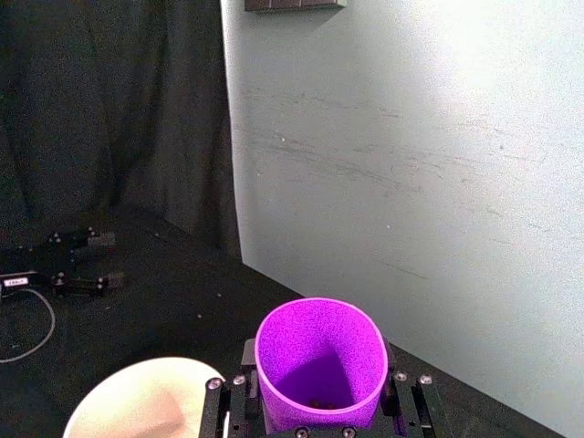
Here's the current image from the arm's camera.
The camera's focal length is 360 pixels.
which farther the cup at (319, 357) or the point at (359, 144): the point at (359, 144)
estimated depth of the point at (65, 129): 80 cm
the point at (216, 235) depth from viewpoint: 103 cm
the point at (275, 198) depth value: 100 cm
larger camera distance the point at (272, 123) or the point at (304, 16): the point at (272, 123)
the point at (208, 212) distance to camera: 102 cm
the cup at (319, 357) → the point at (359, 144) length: 68 cm
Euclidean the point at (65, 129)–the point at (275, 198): 53 cm
